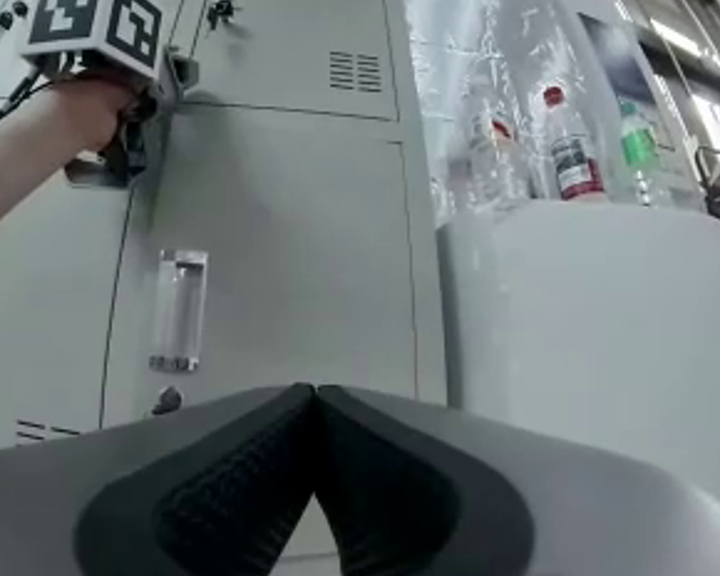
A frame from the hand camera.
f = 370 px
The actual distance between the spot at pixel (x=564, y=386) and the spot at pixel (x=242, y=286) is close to 12.9 inches.
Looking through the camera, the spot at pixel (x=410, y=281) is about 15.4 inches away.
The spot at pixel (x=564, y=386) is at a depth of 14.0 inches.
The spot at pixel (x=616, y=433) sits 14.3 inches from the camera.
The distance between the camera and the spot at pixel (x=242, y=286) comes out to 13.6 inches.
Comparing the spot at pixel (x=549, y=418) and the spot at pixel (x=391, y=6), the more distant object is the spot at pixel (x=391, y=6).
